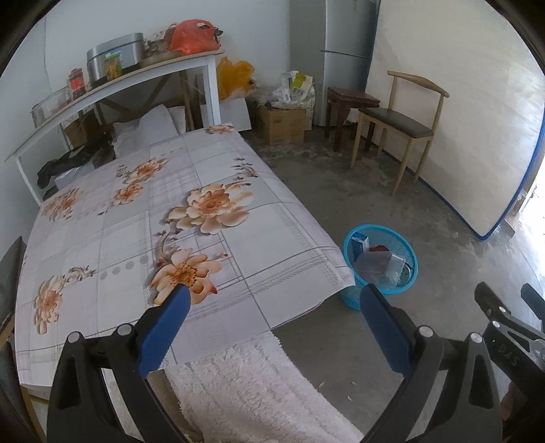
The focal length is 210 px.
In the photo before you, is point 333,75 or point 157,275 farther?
point 333,75

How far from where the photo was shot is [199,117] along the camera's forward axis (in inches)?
55.70

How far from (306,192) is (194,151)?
735 millimetres

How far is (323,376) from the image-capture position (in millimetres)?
515

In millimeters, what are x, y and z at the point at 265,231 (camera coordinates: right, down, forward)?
(-8, 2, 272)

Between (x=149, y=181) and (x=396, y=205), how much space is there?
45.47 inches

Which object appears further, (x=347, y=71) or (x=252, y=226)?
(x=347, y=71)

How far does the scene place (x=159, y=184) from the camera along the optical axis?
36.3 cm

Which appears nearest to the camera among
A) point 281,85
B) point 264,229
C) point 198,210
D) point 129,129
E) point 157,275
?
point 157,275

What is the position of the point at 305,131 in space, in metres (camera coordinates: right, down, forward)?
(0.290, -0.857, 1.674)

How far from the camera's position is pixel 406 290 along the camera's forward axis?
27.20 inches

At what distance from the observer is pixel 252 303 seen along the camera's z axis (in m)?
0.207

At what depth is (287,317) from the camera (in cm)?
19.6

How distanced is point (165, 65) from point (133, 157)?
399mm

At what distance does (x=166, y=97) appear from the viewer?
4.599 ft

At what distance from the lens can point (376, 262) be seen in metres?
0.524

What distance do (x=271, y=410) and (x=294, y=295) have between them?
128mm
